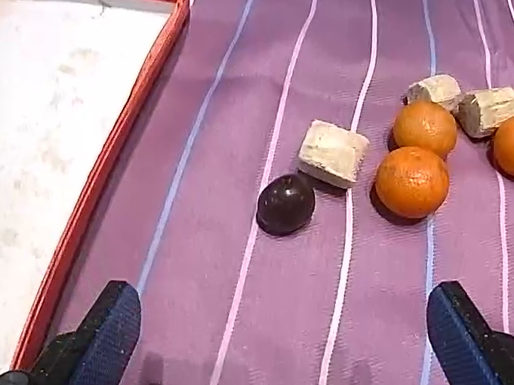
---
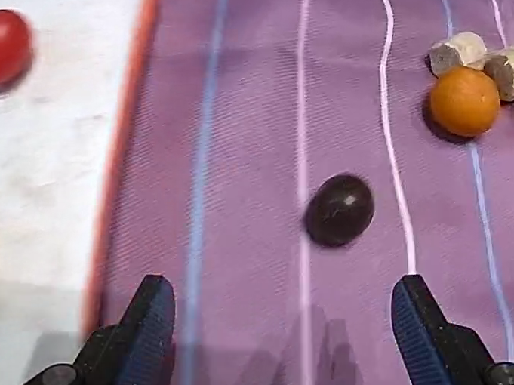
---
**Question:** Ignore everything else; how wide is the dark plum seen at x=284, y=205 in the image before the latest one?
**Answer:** Approximately 2.7 centimetres.

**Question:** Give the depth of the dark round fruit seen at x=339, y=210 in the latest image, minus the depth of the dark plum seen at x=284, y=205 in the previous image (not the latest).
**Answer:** -3.9 centimetres.

